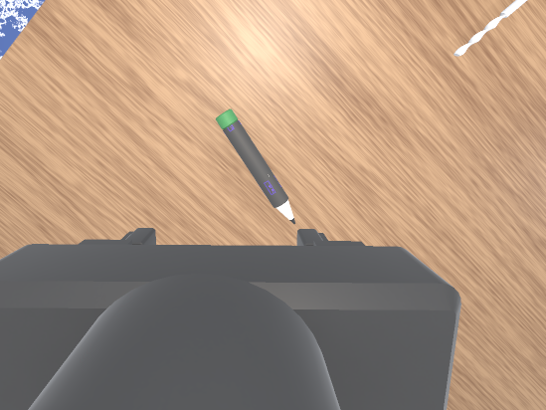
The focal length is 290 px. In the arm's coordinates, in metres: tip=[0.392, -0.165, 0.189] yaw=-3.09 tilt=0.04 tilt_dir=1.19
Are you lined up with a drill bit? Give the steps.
Drill bit: at (503, 15)
Spot straight below the gripper: (238, 182)
Gap right in the image ~ 0.216 m
Gap up in the image ~ 0.145 m
Image right, in the arm's axes = (cos(yaw), sin(yaw)) = (cos(-3.09), sin(-3.09)) = (-0.999, -0.052)
Image up, in the arm's axes = (-sin(yaw), cos(yaw)) = (0.052, -0.999)
Move = gap right * image right + gap up * image up = 0.216 * (-0.999, -0.052) + 0.145 * (0.052, -0.999) = (-0.208, -0.156) m
New position = tip + move = (0.392, -0.165) + (-0.208, -0.156) = (0.184, -0.321) m
Length of the move = sqrt((-0.208)**2 + (-0.156)**2) = 0.260 m
Lined up (within 0.02 m)? 0.260 >= 0.02, so no
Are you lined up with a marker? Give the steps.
Marker: at (255, 162)
Spot straight below the gripper: (238, 182)
Gap right in the image ~ 0.015 m
Gap up in the image ~ 0.023 m
Image right, in the arm's axes = (cos(yaw), sin(yaw)) = (cos(-3.09), sin(-3.09)) = (-0.999, -0.052)
Image up, in the arm's axes = (-sin(yaw), cos(yaw)) = (0.052, -0.999)
Move = gap right * image right + gap up * image up = 0.015 * (-0.999, -0.052) + 0.023 * (0.052, -0.999) = (-0.014, -0.024) m
New position = tip + move = (0.392, -0.165) + (-0.014, -0.024) = (0.378, -0.189) m
Length of the move = sqrt((-0.014)**2 + (-0.024)**2) = 0.028 m
Lined up (within 0.02 m)? 0.028 >= 0.02, so no
